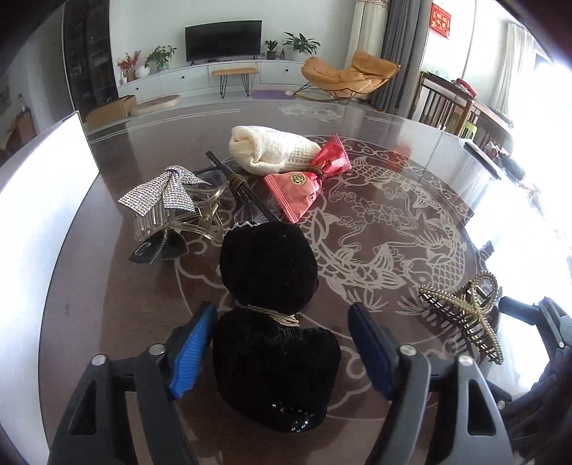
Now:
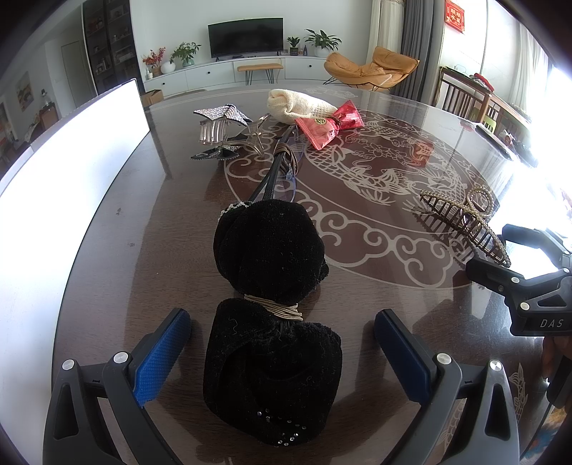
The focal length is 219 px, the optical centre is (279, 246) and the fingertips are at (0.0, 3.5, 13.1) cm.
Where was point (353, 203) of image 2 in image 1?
[336, 317]
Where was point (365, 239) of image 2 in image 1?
[348, 372]
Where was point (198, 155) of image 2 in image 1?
[139, 250]
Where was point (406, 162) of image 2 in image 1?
[402, 226]
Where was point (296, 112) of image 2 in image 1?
[266, 161]
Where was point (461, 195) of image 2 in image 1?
[460, 264]
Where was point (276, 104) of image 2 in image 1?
[240, 151]
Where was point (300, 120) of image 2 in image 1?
[270, 178]
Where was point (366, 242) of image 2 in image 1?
[349, 376]
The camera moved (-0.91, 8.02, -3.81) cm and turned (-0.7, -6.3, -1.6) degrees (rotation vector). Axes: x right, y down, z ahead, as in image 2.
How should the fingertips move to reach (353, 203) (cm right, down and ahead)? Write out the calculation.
Match in image 1: (336, 317)
Lens distortion: small
Without the rotation = (336, 317) rotated by (0.7, 6.3, 1.6) degrees = (360, 318)
Shift in y = 318 − 203 = 115 px
Pixels from centre = 318 − 246 = 72 px
Depth = (focal length × move down − pixels from centre × move ahead) ÷ shift = (219 × 8.02 − 72 × (-3.81)) ÷ 115 = (1756.38 − (-274.32)) ÷ 115 = 2030.7 ÷ 115 = 17.7 cm
Right of the camera ≈ 6.3 cm
Down from the camera ≈ -3.6 cm
From the fingertips = (right, down, depth) − fingertips = (6.3, -3.6, 17.7) − (0.0, 3.5, 13.1) = (6.3, -7.1, 4.6) cm
Between the fingers? no
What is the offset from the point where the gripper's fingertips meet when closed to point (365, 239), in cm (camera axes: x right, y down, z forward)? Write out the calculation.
Match in image 1: (348, 372)
Lens distortion: too large to triangulate
Estimated depth ≈ 14.5 cm
Right of the camera ≈ 6.0 cm
Down from the camera ≈ -0.4 cm
From the fingertips = (right, down, depth) − fingertips = (6.0, -0.4, 14.5) − (0.0, 3.5, 13.1) = (6.0, -3.9, 1.4) cm
Between the fingers? no
